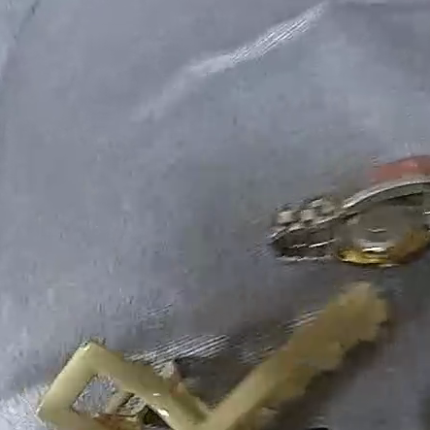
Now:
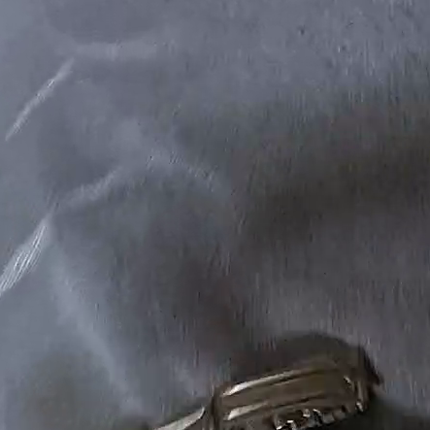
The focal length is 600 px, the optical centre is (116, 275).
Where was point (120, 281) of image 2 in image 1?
[394, 59]
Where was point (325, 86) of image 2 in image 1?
out of view
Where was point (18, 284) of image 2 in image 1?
[262, 55]
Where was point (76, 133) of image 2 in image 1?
out of view
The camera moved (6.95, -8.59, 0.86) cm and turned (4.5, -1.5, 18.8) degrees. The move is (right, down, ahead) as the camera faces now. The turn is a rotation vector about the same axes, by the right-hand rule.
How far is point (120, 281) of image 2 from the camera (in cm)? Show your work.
In image 1: (394, 59)
Lens distortion: too large to triangulate
Depth ≈ 16.9 cm
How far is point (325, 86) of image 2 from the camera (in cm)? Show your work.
In image 1: out of view, so can't triangulate
Depth ≈ 12.9 cm
